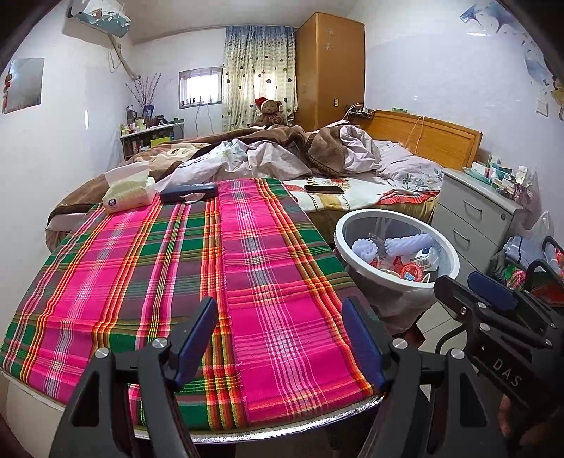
Which is nearer to us in this shot, the point at (175,109) or the point at (339,62)?
Answer:
The point at (339,62) is nearer the lens.
The point at (332,367) vs the point at (203,189): is the first one nearer the camera? True or false?
Answer:
True.
the depth at the point at (170,86), in millimeters?
Answer:
1935 millimeters from the camera.
